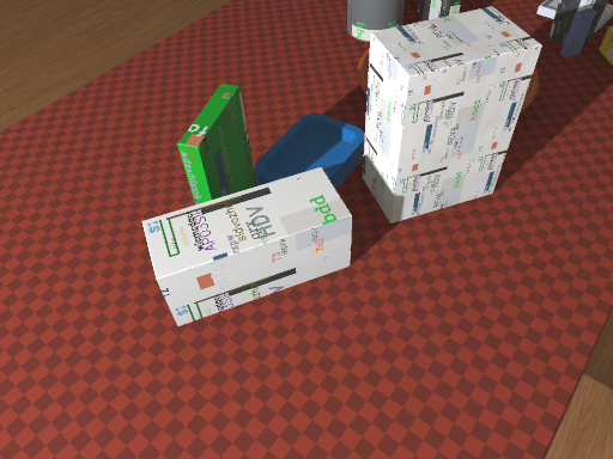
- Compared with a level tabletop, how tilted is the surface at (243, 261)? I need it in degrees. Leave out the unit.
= 90
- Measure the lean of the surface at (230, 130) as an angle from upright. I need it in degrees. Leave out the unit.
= 0
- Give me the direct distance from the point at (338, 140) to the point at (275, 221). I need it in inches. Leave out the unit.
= 7.2
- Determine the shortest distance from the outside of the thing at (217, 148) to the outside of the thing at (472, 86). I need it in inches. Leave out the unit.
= 4.2
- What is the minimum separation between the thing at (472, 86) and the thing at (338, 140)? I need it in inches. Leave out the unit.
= 0.6
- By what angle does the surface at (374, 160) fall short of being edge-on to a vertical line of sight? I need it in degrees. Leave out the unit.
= 0
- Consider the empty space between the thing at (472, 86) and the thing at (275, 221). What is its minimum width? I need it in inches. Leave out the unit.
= 2.1
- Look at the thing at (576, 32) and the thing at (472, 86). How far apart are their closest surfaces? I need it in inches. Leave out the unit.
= 9.4
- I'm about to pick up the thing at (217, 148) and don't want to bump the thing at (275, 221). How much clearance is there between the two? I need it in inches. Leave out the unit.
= 0.3
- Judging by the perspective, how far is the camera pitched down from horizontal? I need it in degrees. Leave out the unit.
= 49
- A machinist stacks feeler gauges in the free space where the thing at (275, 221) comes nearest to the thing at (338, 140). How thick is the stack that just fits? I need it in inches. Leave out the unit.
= 0.5
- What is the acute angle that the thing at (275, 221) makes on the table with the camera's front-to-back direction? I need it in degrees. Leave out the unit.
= 71
